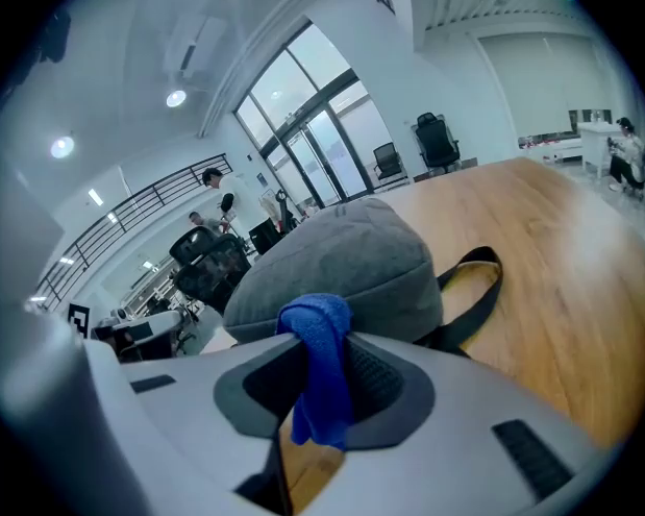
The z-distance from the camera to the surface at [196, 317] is 1.47 metres.
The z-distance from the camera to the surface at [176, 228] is 3.50 metres.
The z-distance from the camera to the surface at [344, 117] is 2.85 metres.
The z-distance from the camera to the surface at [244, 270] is 1.05 metres.
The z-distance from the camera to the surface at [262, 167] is 4.47 metres.
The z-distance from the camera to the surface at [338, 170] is 3.80 metres.
